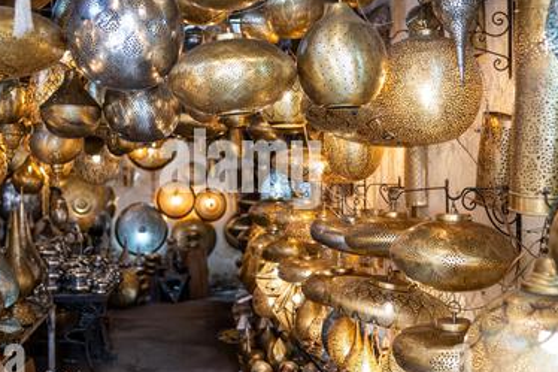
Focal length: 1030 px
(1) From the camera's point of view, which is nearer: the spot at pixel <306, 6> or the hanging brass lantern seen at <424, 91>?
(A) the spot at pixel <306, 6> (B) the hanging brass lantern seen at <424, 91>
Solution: (B) the hanging brass lantern seen at <424, 91>
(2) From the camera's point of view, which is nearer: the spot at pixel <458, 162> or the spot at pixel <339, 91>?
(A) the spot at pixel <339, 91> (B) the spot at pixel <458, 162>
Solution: (A) the spot at pixel <339, 91>
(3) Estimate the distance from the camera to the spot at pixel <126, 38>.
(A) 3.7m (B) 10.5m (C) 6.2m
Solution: (A) 3.7m
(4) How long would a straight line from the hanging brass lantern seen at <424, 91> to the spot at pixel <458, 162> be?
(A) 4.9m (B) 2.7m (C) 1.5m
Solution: (C) 1.5m
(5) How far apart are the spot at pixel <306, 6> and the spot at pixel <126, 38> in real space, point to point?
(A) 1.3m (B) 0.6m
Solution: (A) 1.3m
